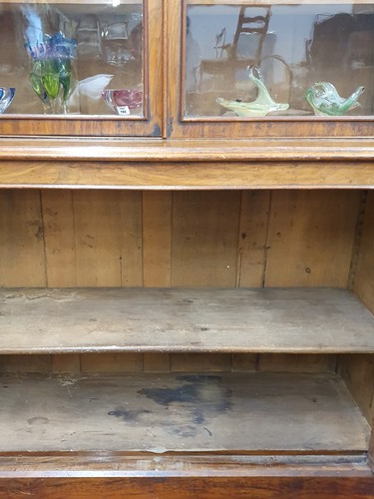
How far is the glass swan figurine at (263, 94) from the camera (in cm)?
101.5
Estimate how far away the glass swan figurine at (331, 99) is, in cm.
103.1
